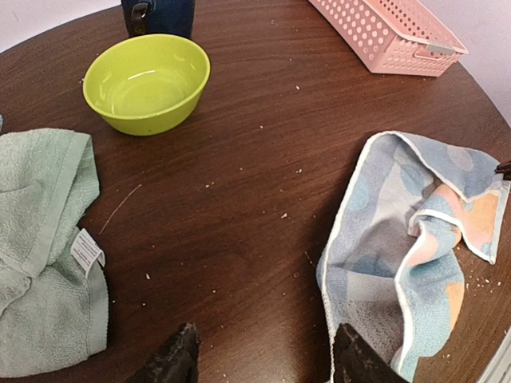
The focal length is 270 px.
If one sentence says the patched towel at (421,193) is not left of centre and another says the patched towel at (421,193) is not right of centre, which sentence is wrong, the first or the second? the second
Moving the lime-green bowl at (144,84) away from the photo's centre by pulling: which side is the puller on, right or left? left
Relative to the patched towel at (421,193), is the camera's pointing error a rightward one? no
